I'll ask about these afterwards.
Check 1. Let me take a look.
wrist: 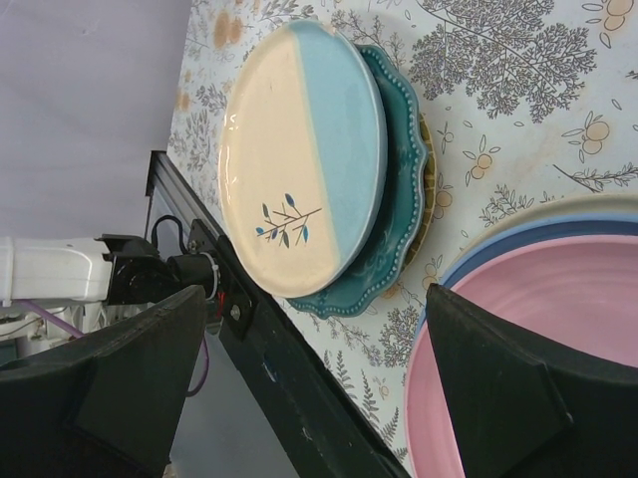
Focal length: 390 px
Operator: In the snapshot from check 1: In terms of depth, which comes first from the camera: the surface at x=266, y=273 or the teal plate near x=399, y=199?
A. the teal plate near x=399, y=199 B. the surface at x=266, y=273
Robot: A. the teal plate near x=399, y=199
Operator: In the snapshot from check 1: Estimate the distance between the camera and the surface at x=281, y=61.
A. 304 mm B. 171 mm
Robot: A. 304 mm
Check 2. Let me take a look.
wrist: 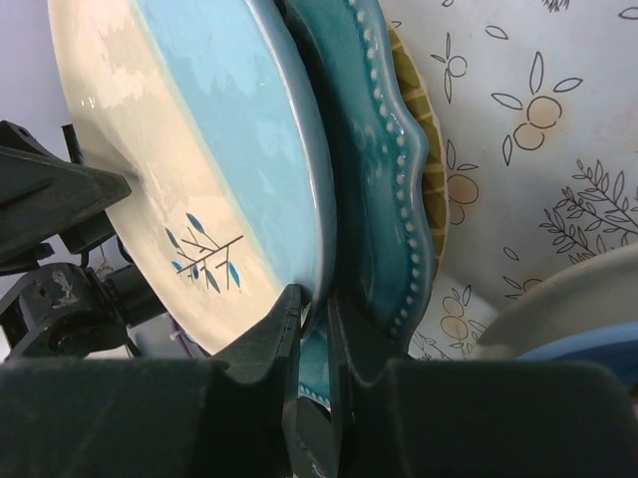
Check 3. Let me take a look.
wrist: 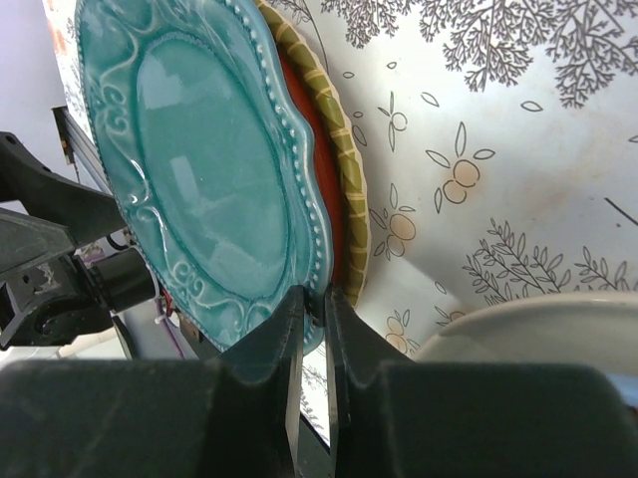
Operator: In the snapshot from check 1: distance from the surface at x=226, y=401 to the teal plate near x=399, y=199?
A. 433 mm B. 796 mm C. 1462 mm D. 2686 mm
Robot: A. 433 mm
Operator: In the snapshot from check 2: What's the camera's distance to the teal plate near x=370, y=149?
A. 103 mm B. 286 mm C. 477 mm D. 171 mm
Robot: A. 103 mm
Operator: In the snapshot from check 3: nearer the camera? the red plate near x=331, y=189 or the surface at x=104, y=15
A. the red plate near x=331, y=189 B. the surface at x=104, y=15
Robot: A. the red plate near x=331, y=189
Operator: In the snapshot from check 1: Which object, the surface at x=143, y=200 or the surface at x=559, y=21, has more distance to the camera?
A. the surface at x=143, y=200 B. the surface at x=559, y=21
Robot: A. the surface at x=143, y=200
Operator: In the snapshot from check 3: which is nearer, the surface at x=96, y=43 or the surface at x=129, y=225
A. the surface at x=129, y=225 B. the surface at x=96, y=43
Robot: B. the surface at x=96, y=43
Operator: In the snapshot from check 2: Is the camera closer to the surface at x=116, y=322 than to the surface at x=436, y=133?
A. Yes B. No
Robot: B. No
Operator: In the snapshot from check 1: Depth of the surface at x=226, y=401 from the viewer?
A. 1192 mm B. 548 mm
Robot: B. 548 mm
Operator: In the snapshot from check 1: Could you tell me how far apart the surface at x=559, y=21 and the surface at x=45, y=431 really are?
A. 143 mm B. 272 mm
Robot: B. 272 mm
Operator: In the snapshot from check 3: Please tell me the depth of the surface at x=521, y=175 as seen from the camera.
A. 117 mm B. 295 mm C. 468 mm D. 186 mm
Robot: A. 117 mm
